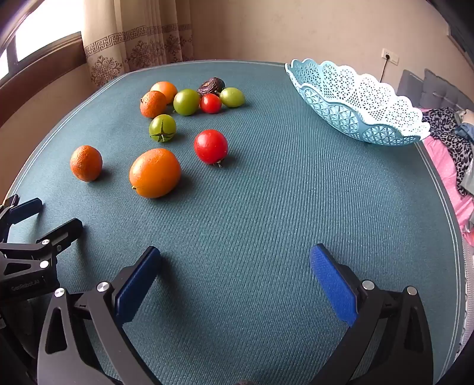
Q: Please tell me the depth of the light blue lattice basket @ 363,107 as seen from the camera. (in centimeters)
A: about 22.3 centimeters
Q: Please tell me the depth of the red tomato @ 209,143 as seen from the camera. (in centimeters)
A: about 13.9 centimeters
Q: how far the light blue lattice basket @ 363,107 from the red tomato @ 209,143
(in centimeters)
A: about 27.1 centimeters
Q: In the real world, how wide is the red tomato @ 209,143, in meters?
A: about 0.029 meters
